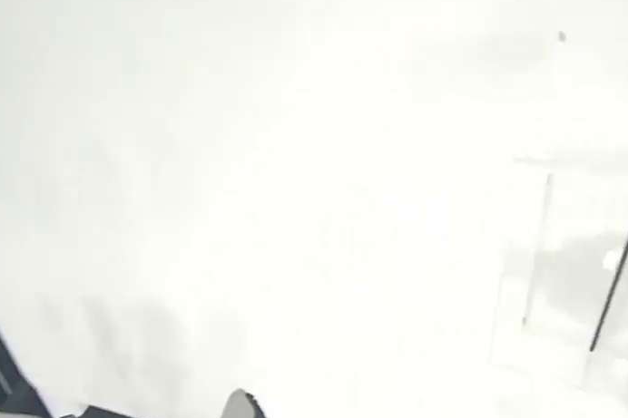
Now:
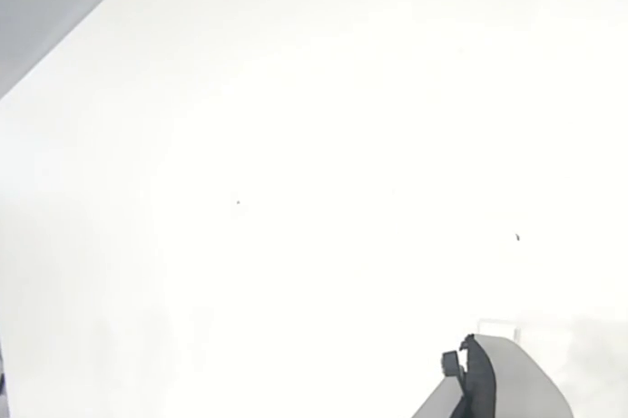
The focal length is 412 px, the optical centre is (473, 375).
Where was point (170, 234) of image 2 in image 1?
[83, 21]
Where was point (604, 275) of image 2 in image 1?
out of view
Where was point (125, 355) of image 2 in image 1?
[73, 196]
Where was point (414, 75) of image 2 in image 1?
out of view
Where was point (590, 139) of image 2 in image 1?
out of view
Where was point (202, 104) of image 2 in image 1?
out of view
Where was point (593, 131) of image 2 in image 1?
out of view
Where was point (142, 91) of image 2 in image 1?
out of view
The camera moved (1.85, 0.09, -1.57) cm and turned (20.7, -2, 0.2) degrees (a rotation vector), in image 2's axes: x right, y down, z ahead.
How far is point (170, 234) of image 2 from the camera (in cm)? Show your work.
In image 1: (83, 21)
Lens distortion: too large to triangulate
Depth: about 36.5 cm
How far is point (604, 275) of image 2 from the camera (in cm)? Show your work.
In image 1: out of view, so can't triangulate
Depth: about 20.2 cm
